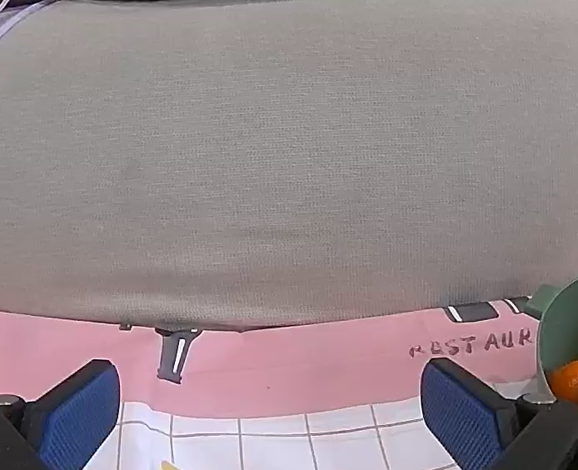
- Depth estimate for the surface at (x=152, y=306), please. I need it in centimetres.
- Close to 54.2 cm.
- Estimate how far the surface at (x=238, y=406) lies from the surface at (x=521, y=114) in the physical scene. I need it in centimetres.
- Looks like 34.4 cm.
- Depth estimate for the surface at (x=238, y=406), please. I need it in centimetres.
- About 44.4 cm.
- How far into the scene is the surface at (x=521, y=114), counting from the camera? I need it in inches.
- The camera is 20.5 in from the surface at (x=521, y=114).
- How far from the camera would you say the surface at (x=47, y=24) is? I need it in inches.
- Depth: 20.5 in.
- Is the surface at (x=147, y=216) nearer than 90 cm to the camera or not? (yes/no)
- yes
